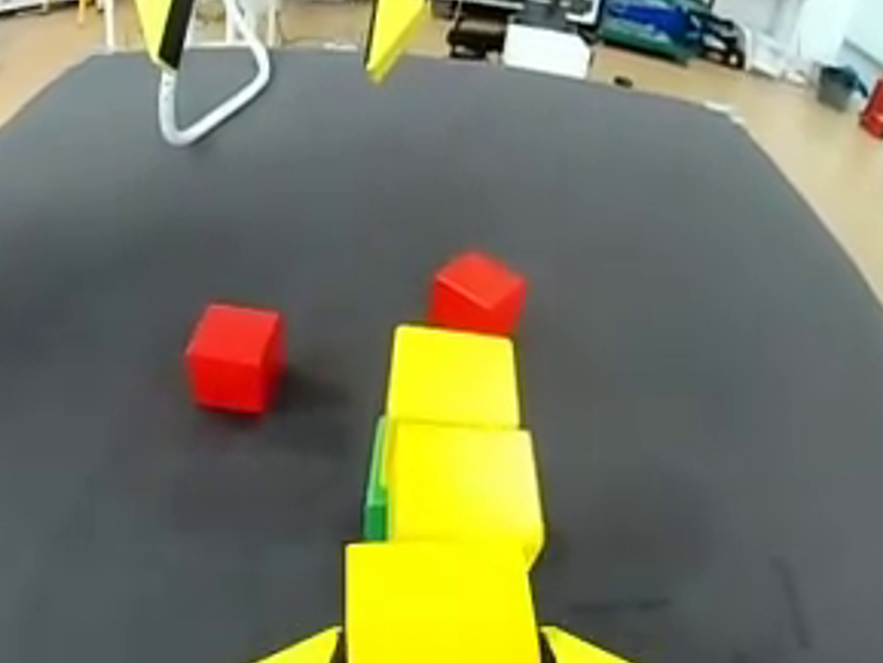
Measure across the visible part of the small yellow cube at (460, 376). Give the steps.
Real size ≈ 2.8 cm
Endpoints: (392, 371), (514, 380)
Size in the image = sqrt((514 - 392)^2 + (380 - 371)^2) = 122 px
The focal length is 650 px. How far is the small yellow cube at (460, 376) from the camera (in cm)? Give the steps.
Depth = focal length * real size / size in the image = 650 * 2.8 / 122 = 14.9 cm
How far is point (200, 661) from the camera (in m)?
0.17
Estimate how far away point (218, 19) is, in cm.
250.3
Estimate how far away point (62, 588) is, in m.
0.18
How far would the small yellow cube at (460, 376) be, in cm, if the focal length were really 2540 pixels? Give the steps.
Depth = focal length * real size / size in the image = 2540 * 2.8 / 122 = 58.3 cm
